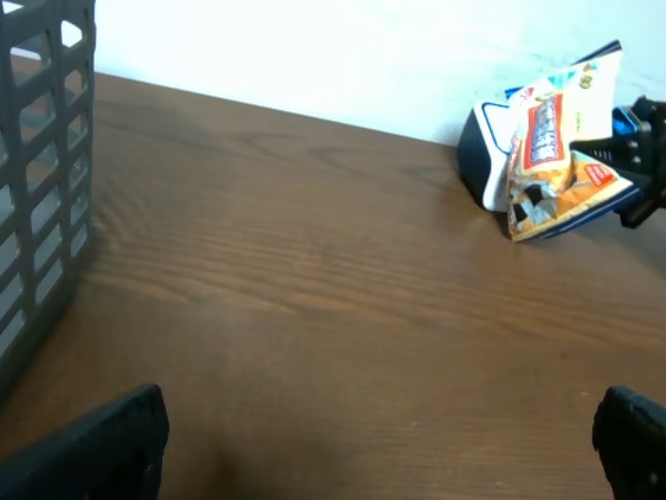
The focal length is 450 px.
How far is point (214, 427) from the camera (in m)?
0.241
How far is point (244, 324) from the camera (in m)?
0.300
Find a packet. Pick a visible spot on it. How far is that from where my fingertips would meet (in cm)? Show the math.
Where the fingertips would meet: pixel (373, 411), depth ~ 9.5 cm
Packet: pixel (566, 188), depth ~ 43.9 cm
Ahead = object depth - fingertip depth = 43.9 - 9.5 = 34.4 cm
Right of the fingertips ~ 18.5 cm
Down from the fingertips ~ -9.6 cm
Straight-line distance = sqrt(ahead**2 + right**2 + down**2) = sqrt(34.4**2 + 18.5**2 + (-9.6)**2) = 40.2 cm
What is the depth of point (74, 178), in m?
0.238
